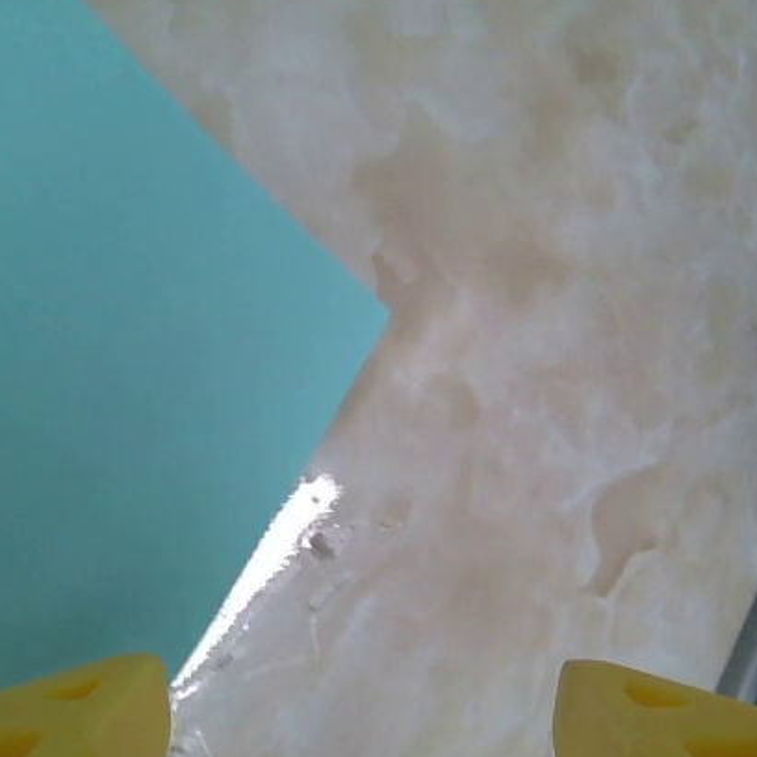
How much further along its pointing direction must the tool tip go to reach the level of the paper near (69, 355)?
Depth-wise, along the approach, the paper near (69, 355) lies in front of the fingers by 0.042 metres.
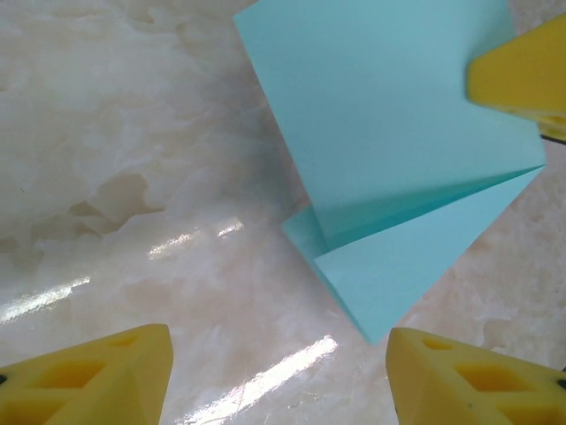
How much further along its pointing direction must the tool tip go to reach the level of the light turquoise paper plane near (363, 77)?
Depth-wise, along the approach, the light turquoise paper plane near (363, 77) lies in front of the fingers by 0.055 metres.
